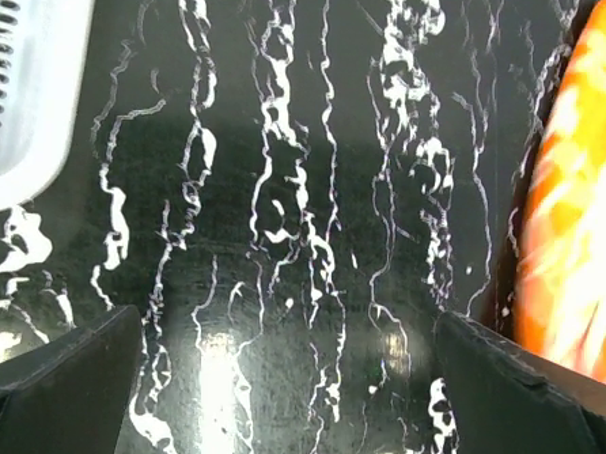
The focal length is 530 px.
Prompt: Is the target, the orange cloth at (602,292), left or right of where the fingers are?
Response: Right.

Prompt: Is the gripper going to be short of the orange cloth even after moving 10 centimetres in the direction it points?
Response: Yes.

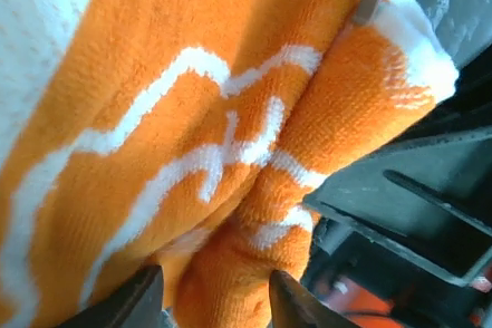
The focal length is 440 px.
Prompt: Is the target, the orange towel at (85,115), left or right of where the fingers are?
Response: Left.

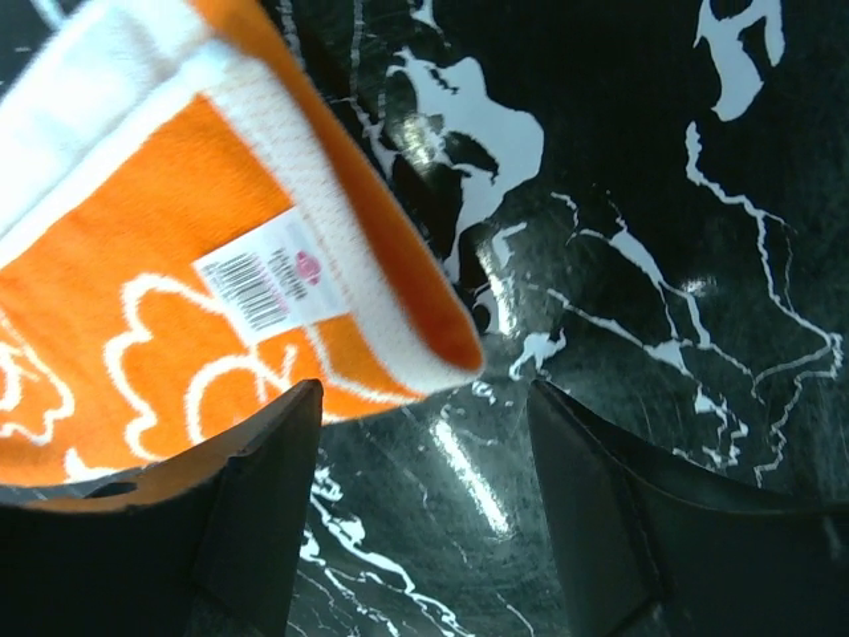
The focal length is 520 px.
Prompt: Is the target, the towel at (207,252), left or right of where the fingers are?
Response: Left.

